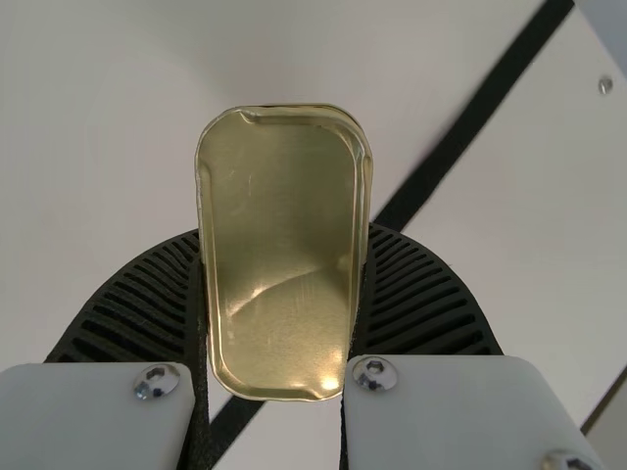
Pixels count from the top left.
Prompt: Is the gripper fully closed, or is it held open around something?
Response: It is held partly open, with its fingers around an object.

Prompt: In this image, is the can at (283,176) over 63 millimeters away from the camera?
Response: Yes

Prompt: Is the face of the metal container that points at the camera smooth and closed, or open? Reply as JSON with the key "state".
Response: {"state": "closed"}

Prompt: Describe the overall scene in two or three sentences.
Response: A gripper with ribbed black fingers and pale grey mounts holds a shiny, gold-coloured metal container with rounded corners. Behind it is a plain whitish surface crossed by a diagonal black stripe. A small screw or bolt head is visible on the right side of the background.

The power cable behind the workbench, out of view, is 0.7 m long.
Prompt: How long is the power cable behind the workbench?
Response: 0.7 m

